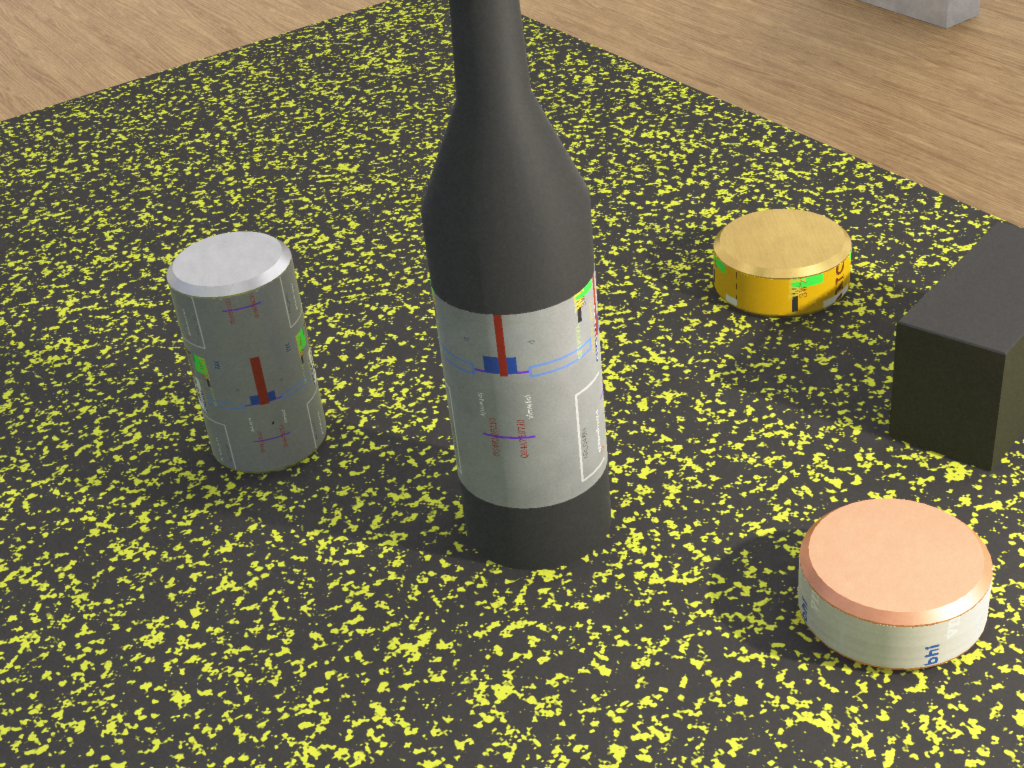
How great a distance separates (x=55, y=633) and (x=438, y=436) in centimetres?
23.2

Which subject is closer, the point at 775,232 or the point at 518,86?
the point at 518,86

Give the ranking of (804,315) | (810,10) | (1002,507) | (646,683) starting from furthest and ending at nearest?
(810,10) > (804,315) > (1002,507) > (646,683)

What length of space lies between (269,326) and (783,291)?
0.315 m

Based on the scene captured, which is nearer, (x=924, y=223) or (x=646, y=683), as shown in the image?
(x=646, y=683)

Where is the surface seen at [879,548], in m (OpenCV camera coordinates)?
(0.167, 0.075, 0.647)

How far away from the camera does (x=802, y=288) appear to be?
86.0cm

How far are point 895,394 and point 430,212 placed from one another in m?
0.284

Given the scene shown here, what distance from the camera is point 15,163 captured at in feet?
3.855

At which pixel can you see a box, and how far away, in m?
(965, 356), 0.712 m

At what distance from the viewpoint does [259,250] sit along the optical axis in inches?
29.62

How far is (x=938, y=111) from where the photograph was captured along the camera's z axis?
2.716 meters

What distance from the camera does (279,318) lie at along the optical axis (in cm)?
74.5

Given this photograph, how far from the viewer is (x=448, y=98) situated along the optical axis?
1205 millimetres

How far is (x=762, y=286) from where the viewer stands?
0.863 metres

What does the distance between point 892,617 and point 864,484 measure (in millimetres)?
136

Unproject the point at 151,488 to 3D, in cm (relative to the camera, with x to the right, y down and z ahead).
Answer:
(-20.1, 5.8, 79.2)

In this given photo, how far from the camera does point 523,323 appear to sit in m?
0.626
